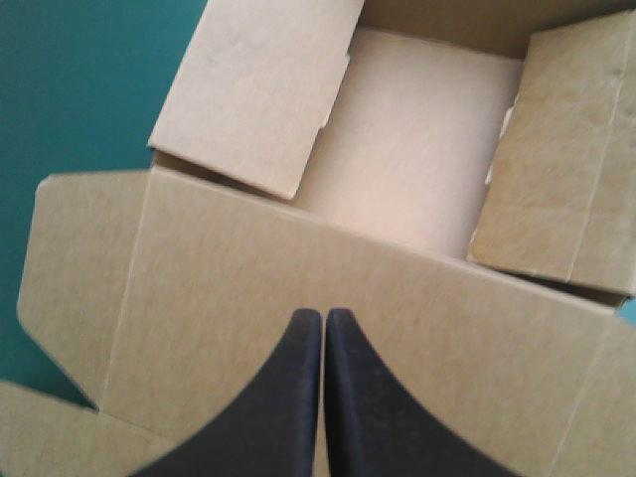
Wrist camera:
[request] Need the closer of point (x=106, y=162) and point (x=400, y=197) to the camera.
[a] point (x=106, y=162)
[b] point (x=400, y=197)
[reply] b
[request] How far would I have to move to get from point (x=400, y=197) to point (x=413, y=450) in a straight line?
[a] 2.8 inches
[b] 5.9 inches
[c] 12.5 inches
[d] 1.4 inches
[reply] c
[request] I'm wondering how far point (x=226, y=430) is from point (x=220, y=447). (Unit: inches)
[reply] 0.2 inches
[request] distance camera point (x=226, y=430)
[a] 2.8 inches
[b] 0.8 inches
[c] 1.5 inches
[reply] a
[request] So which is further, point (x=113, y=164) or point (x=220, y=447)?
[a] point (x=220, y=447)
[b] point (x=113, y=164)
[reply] b
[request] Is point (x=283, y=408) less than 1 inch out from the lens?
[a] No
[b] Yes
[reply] a
